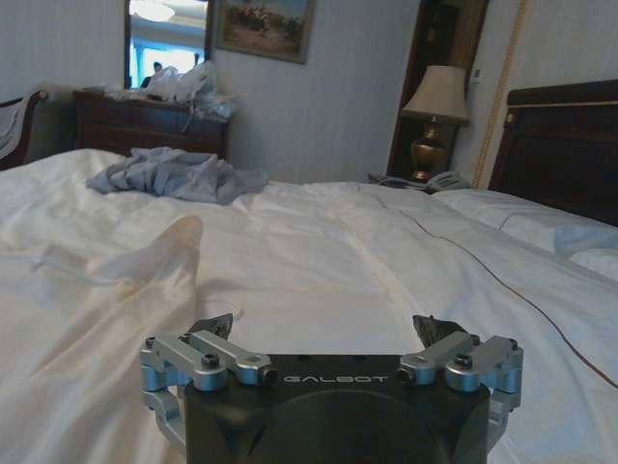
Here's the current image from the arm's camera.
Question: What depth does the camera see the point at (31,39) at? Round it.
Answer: Roughly 310 centimetres

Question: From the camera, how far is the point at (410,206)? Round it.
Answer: Roughly 130 centimetres

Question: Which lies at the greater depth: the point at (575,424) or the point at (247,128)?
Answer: The point at (247,128)

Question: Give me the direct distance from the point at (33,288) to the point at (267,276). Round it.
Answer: Roughly 34 centimetres

